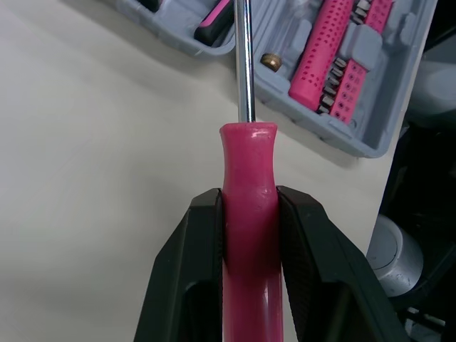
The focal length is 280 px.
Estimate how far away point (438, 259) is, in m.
0.302
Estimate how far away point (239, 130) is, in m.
0.088
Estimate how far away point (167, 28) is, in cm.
15.8
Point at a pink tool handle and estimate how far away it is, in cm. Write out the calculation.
Location: (325, 39)
Edges: (307, 46), (334, 56)
Span in pixels = √((334 − 307)² + (56 − 46)²) = 29 px
Real span ≈ 2.0 cm
Depth = focal length × real span / span in pixels = 280 × 2.0 / 29 = 19.3 cm
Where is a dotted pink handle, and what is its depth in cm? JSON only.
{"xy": [352, 82], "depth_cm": 19.6}
